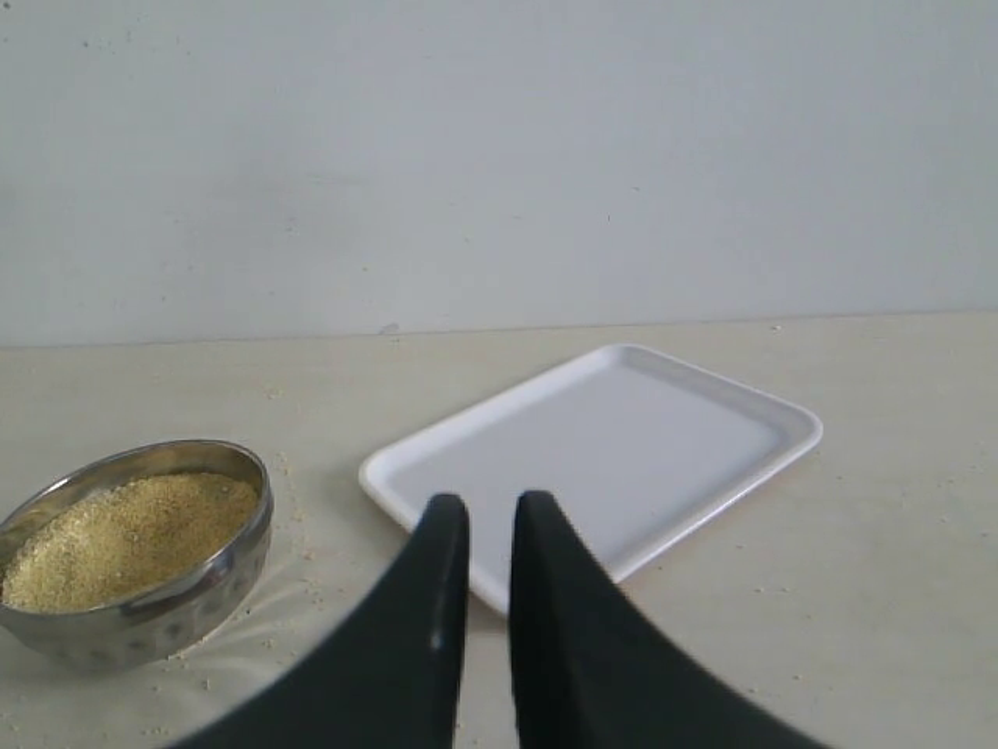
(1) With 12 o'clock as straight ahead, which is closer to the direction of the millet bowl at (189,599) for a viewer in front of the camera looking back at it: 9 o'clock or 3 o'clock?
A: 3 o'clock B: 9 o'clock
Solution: A
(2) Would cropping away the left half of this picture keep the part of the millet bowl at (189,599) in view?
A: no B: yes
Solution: A
